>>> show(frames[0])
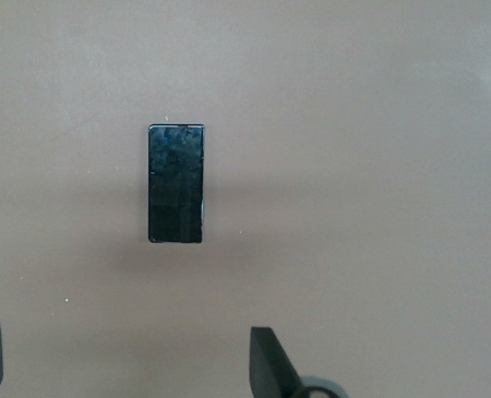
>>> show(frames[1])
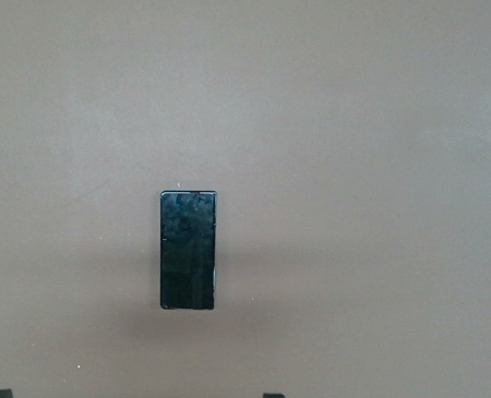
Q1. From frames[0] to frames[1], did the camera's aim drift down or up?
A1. up

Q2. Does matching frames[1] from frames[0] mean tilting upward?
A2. yes

